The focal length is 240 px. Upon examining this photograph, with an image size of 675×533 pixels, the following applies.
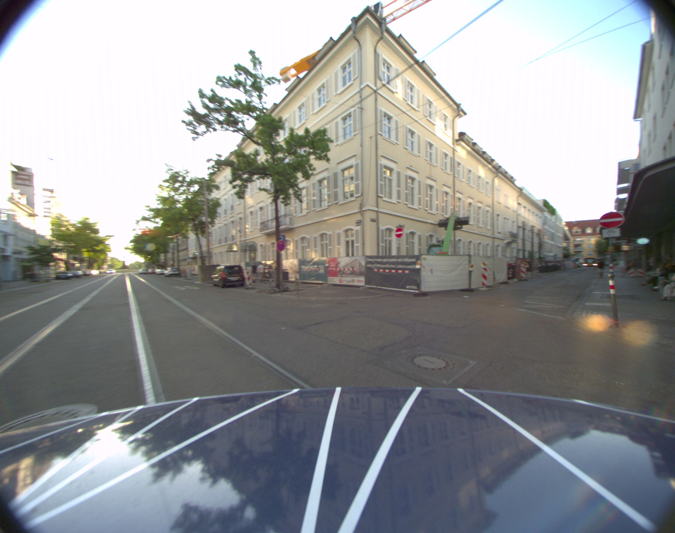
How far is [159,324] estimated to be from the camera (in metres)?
7.10

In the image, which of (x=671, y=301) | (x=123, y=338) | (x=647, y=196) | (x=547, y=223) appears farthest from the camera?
(x=547, y=223)

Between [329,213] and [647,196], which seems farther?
[329,213]

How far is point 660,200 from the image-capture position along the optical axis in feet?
25.6

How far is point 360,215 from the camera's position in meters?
14.8

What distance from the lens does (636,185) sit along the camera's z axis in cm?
662

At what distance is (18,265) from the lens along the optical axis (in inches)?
1418

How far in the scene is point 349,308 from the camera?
29.2 feet

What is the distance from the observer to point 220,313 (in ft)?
28.1

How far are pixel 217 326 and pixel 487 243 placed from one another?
99.6 feet

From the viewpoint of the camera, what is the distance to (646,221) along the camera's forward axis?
1233 cm

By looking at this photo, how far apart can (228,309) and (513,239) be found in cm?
3743

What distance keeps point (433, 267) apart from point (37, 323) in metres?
14.8

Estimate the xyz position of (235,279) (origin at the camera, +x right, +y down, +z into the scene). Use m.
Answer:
(-8.07, 0.84, 18.45)

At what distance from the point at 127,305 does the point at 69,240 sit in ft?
180

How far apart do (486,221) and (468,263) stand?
769 inches

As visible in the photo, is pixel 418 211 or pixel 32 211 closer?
pixel 418 211

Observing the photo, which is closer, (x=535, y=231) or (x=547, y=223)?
(x=535, y=231)

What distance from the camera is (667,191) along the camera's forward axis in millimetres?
6883

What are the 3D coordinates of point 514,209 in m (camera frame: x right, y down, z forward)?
(26.88, -9.15, 36.17)

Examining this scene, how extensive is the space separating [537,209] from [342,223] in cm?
5373

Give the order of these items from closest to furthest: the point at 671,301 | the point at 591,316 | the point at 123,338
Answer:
the point at 123,338, the point at 591,316, the point at 671,301

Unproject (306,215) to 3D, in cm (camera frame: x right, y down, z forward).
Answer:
(-264, -430, 1912)
